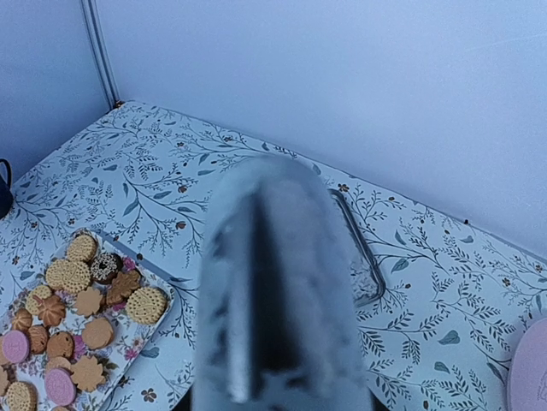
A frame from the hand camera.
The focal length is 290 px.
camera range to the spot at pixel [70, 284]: 30.4 centimeters
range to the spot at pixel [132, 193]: 44.5 centimeters
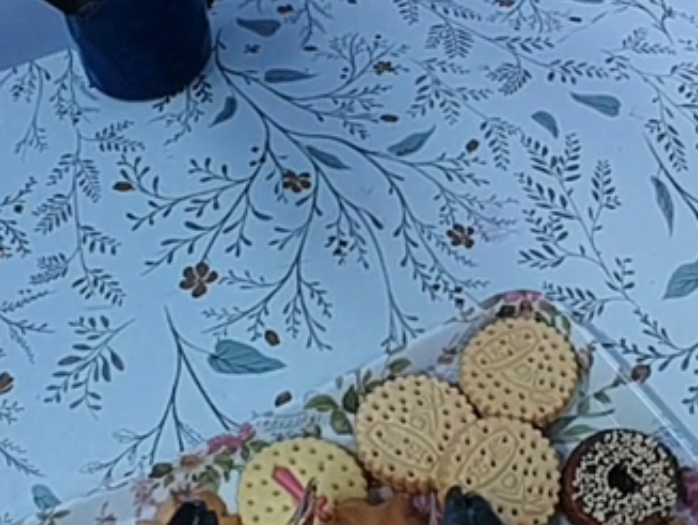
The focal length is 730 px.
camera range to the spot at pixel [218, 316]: 32.3 centimeters
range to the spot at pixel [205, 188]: 37.4 centimeters
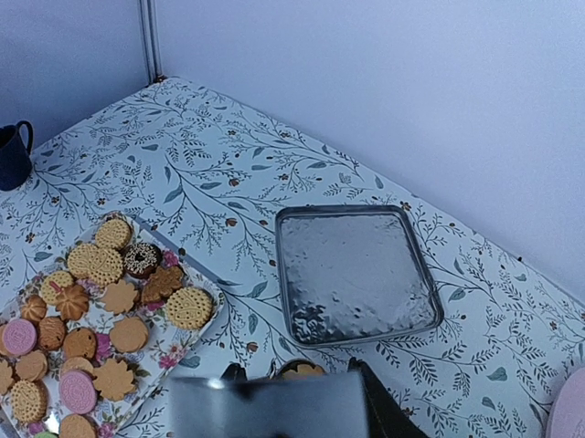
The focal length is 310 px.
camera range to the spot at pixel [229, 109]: 57.6 centimeters
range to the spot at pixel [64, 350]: 24.5 centimeters
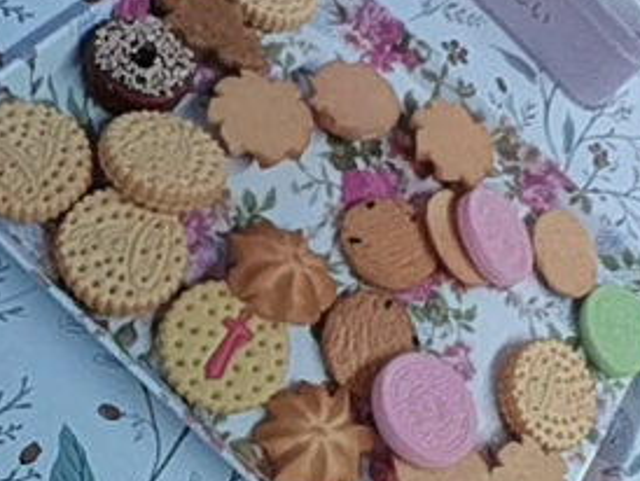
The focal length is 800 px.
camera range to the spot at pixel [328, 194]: 32.7 centimeters
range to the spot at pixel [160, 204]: 27.7 centimeters
